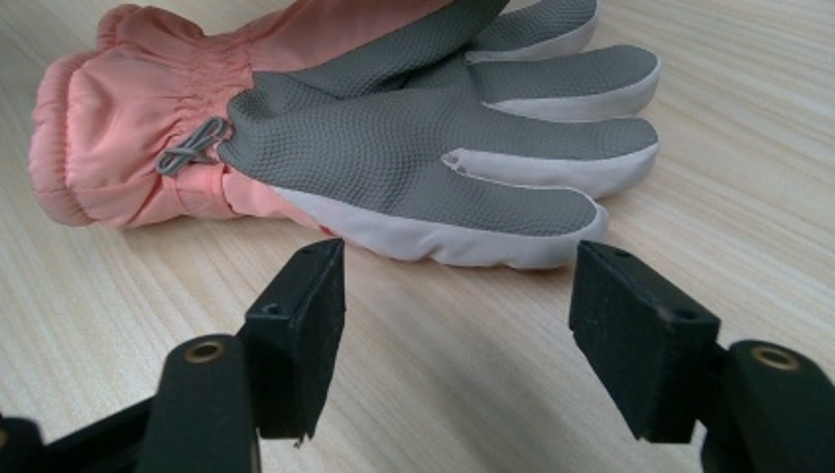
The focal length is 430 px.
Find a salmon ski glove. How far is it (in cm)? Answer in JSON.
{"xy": [416, 125], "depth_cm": 13.6}
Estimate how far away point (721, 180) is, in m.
0.155
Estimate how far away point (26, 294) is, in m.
0.162
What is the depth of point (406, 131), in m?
0.136
